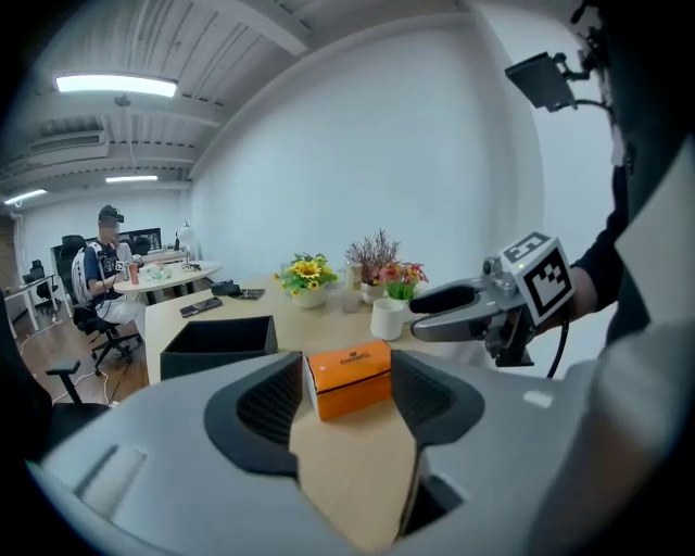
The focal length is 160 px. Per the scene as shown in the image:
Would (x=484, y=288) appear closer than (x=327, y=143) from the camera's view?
Yes

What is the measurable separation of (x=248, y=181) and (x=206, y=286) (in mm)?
2363

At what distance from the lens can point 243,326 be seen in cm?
32.5

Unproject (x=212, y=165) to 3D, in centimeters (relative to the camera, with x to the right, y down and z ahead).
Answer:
(-231.2, -189.3, 201.8)

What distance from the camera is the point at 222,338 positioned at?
310 millimetres

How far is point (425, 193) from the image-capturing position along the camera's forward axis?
0.811 m

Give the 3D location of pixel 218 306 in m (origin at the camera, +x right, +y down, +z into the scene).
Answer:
(-0.505, 0.124, 0.545)

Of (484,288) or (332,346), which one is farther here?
(332,346)

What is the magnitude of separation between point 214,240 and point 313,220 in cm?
232.8

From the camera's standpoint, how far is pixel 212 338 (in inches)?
11.85

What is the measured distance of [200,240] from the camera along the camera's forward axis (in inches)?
111.02

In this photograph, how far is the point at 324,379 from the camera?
0.205 metres

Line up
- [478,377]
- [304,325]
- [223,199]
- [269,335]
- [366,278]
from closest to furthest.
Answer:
[478,377] → [269,335] → [304,325] → [366,278] → [223,199]

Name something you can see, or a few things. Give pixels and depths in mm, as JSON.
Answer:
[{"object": "container", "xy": [217, 339], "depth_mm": 306}, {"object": "pack", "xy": [351, 376], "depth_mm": 215}]

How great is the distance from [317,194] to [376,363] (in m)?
1.210

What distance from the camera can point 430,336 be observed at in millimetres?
160

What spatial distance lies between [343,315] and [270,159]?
165.0 centimetres

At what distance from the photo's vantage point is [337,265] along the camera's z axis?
1.211 metres
